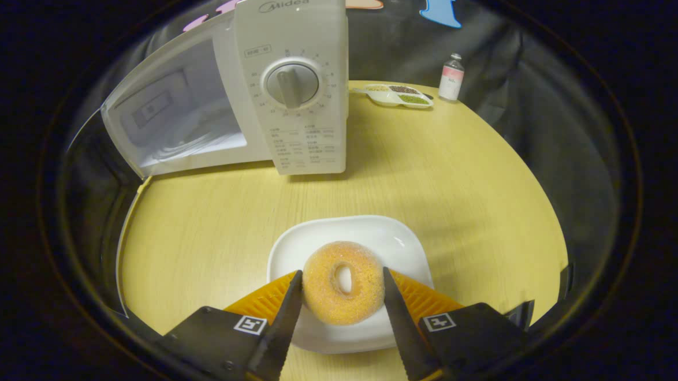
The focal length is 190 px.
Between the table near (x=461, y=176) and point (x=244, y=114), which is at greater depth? The table near (x=461, y=176), by depth.
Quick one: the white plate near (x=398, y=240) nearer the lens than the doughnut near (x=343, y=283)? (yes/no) No
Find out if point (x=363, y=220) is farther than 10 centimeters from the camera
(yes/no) Yes
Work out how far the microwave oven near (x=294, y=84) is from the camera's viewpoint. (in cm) I'd say 11.2 centimeters.
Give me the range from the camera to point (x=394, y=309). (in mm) Roughly 89 millimeters.
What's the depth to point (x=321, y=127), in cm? I'd say 15.7 centimeters.
